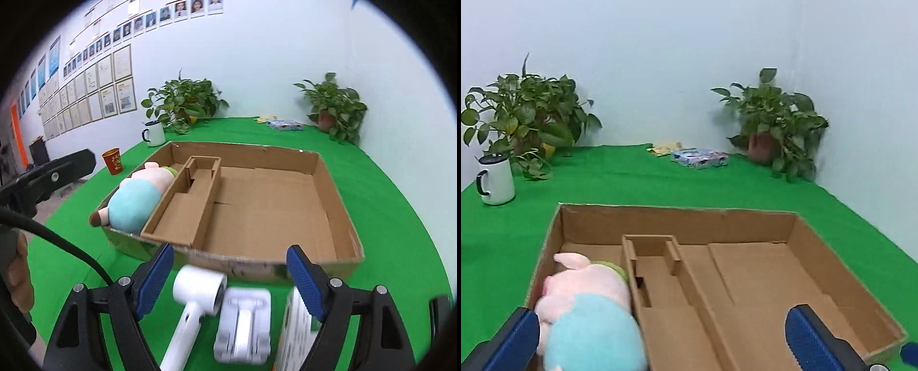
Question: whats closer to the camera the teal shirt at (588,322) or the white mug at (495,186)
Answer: teal shirt

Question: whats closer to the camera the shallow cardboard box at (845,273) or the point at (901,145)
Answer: shallow cardboard box at (845,273)

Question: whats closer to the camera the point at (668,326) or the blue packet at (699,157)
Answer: point at (668,326)

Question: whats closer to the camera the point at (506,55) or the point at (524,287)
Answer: point at (524,287)

